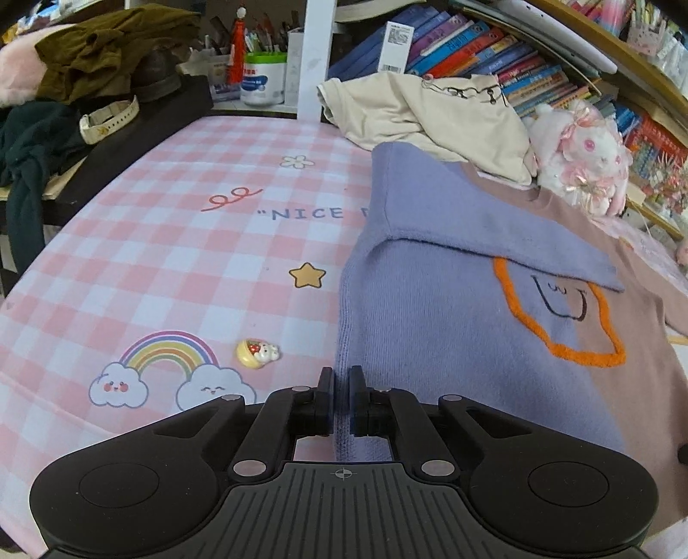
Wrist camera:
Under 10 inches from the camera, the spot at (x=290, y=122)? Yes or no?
no
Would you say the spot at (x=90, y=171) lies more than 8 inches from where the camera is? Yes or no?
yes
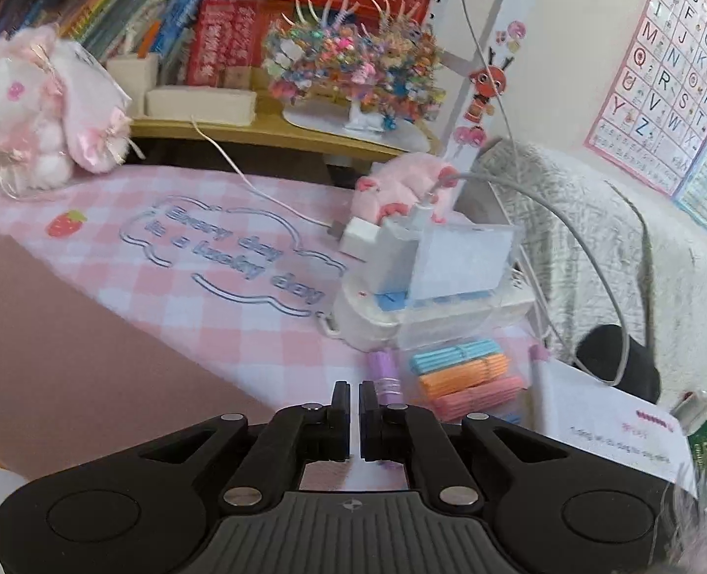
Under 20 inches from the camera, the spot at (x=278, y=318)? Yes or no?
yes
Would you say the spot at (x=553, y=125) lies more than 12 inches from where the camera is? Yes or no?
yes
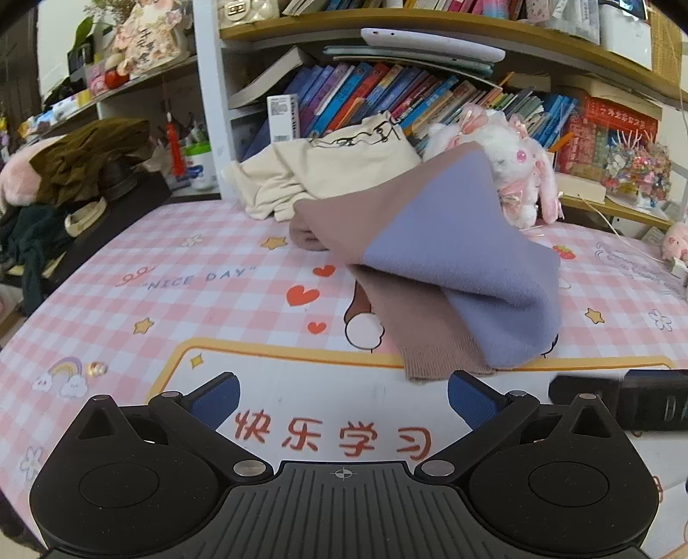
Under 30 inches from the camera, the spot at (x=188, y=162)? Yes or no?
yes
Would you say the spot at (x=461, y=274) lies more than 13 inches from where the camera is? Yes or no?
no
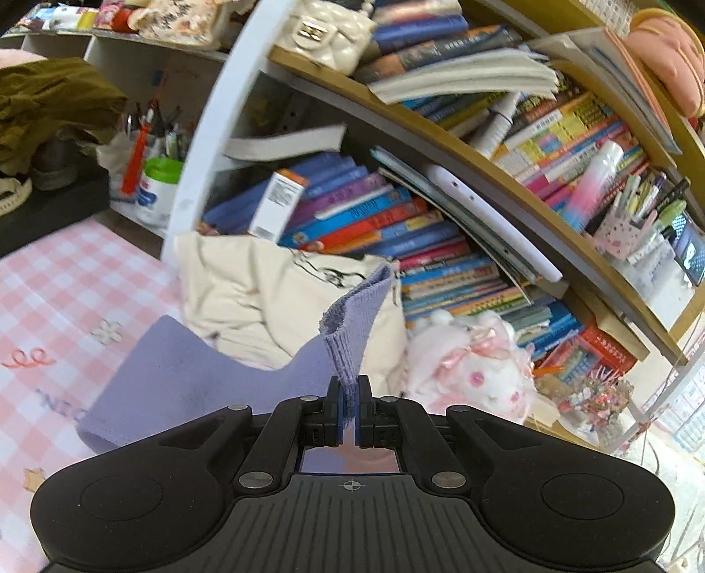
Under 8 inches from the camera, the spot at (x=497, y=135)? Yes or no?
no
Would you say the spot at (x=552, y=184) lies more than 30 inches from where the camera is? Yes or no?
no
